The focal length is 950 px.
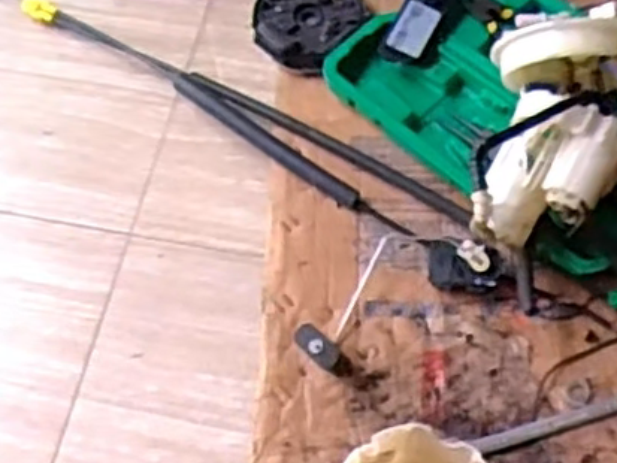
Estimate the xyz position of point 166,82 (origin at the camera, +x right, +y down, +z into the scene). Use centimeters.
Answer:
(-13.0, -13.7, 88.0)

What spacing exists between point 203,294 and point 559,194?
0.969 ft

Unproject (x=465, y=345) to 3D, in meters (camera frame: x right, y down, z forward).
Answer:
(0.121, 0.088, 0.729)

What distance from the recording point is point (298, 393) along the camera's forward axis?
717 mm

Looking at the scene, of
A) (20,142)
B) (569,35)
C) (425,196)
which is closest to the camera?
(569,35)

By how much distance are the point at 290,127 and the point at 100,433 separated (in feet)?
0.973

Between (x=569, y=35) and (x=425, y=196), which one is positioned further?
(x=425, y=196)

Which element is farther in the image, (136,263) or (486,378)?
(136,263)

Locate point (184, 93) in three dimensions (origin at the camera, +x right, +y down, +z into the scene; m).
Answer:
(-0.111, -0.123, 0.855)

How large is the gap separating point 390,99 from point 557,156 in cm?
18.0

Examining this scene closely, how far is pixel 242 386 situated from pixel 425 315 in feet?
0.499

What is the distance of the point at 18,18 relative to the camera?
3.075ft

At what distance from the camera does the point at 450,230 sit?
76.8cm

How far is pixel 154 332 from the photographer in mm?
764

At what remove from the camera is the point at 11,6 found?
94.7cm

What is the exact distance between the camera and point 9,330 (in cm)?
78.5

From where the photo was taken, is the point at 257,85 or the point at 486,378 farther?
the point at 257,85

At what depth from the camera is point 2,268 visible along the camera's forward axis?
0.819 meters

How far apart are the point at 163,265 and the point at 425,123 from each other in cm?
25.2

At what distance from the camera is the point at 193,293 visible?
2.553ft

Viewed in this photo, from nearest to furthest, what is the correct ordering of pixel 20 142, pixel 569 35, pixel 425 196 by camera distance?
pixel 569 35, pixel 425 196, pixel 20 142

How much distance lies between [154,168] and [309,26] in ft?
0.628

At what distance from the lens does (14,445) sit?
0.732 metres
